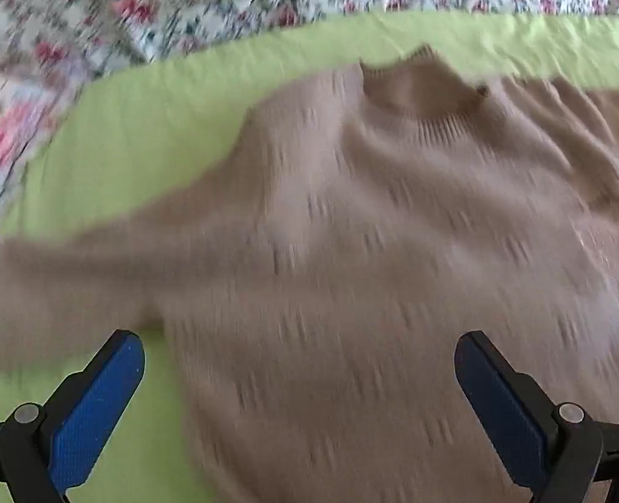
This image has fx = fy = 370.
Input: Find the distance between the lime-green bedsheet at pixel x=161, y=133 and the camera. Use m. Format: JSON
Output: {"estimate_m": 0.335}
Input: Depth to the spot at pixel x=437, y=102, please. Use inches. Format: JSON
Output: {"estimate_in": 12.6}
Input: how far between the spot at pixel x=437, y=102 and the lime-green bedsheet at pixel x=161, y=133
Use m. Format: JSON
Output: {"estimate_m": 0.267}
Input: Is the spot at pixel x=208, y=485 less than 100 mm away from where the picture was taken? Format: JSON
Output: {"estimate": false}
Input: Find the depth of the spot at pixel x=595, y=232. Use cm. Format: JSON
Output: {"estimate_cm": 24.0}
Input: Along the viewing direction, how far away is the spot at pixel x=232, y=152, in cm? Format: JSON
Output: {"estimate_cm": 30.3}
